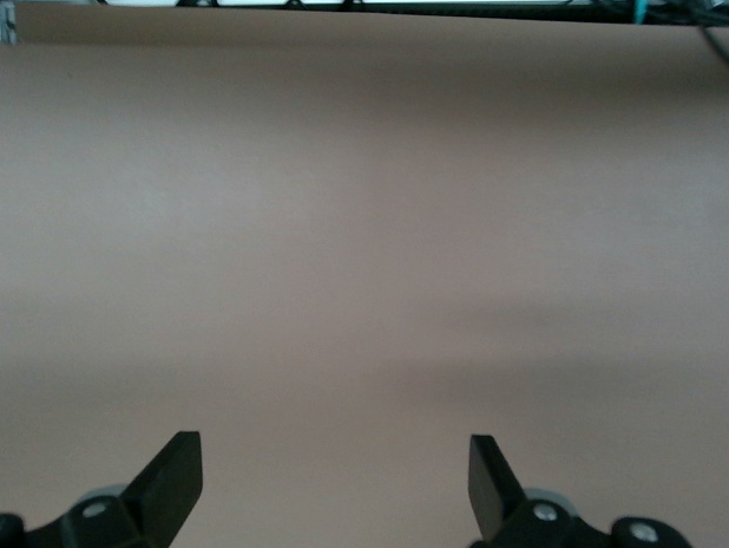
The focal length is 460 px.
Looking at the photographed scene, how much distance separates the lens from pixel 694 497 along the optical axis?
1.719 ft

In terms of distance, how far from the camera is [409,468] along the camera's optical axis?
52.8 cm

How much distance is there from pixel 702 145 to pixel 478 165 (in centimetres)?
24.8

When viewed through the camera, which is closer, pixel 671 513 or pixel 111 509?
pixel 111 509

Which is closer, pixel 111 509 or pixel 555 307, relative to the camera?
pixel 111 509

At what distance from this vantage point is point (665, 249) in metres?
0.50

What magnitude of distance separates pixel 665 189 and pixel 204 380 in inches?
22.09

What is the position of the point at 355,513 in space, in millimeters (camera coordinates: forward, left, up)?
(533, 10, -282)

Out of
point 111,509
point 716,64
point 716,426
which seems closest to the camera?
point 111,509

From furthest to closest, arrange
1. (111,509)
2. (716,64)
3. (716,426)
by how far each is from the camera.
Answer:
(716,426) → (716,64) → (111,509)

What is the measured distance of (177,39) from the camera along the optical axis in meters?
0.49

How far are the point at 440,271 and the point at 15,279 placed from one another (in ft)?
1.57

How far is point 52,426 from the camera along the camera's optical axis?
530 mm

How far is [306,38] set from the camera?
0.49 meters

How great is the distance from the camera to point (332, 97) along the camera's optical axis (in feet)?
1.62

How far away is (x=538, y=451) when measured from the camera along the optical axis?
524mm

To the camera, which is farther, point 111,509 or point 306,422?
point 306,422

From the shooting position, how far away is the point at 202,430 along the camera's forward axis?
52.8 centimetres

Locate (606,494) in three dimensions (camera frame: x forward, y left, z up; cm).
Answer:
(52.6, -28.5, -25.9)

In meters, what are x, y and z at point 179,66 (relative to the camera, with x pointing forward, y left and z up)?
(0.495, 0.200, 0.224)

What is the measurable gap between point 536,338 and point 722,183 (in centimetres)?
26.6

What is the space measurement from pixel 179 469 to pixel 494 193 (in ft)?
1.45

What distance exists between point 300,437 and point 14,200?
16.41 inches
